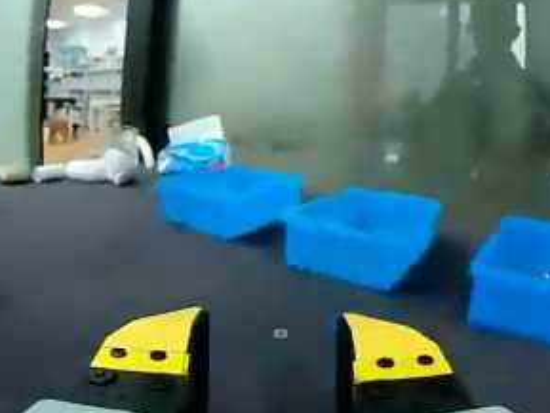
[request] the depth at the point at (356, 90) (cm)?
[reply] 62.7 centimetres.
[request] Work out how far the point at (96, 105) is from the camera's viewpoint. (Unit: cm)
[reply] 168.7 centimetres.
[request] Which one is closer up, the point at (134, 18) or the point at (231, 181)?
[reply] The point at (231, 181).
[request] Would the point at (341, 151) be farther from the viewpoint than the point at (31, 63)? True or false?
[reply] False.
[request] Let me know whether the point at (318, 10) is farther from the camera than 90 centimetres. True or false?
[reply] False.
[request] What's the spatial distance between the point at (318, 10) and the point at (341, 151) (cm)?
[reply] 25.0 centimetres.
